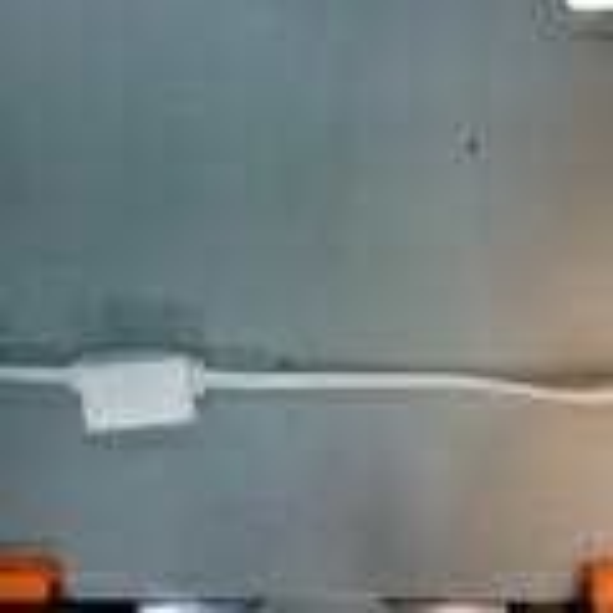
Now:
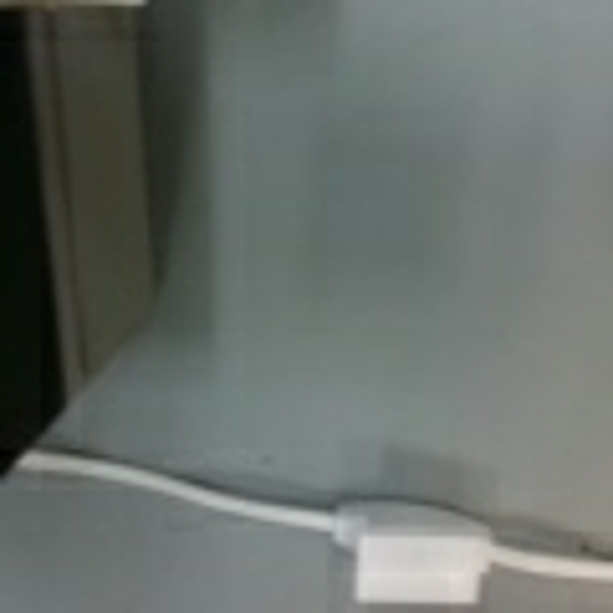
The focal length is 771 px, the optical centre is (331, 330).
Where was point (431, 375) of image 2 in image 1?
[125, 223]
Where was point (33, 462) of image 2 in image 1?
out of view
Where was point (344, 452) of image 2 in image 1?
[65, 307]
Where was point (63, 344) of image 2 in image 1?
out of view
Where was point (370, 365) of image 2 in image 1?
[69, 220]
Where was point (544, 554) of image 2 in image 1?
[253, 373]
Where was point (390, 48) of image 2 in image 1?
out of view
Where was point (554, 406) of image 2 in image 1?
[233, 238]
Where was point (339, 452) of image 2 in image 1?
[61, 308]
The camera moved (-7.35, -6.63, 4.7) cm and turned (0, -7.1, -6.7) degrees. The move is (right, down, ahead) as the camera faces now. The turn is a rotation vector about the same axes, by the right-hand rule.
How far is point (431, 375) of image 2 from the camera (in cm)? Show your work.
In image 1: (125, 223)
Lens distortion: small
With the camera's turn undone = (125, 223) rotated by (0, 7.1, 6.7) degrees = (238, 208)
Disparity in x = 238 - 431 = -193 px
Pixels from centre = 238 - 331 = -93 px
Depth = (focal length · move right - pixels from centre · move ahead) / disparity = (771 · (-7.35) - (-93) · 4.7) / (-193) = (-5666.85 - (-437.1)) / (-193) = -5229.75 / (-193) = 27.1 cm
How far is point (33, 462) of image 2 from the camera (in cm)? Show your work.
In image 1: out of view, so can't triangulate
Estimated depth ≈ 31.1 cm
